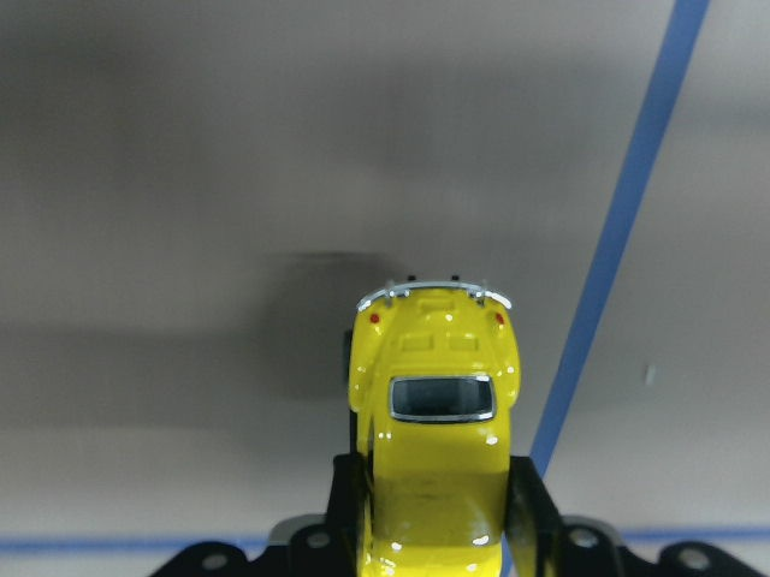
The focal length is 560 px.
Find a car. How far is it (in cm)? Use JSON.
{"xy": [434, 378], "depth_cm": 13.9}
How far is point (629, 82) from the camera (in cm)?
16.3
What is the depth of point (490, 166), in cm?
17.0
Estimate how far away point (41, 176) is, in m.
0.156
